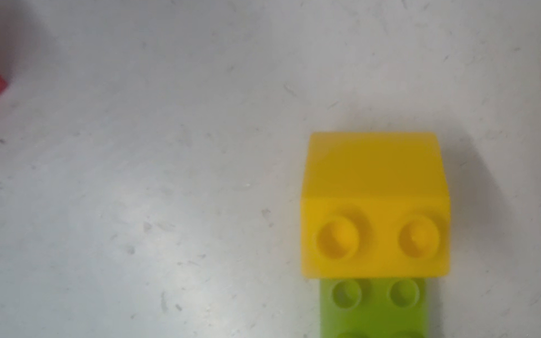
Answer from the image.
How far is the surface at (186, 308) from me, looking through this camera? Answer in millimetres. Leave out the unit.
116
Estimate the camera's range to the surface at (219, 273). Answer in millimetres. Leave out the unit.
115
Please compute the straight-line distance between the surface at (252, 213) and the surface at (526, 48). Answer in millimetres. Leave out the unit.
94
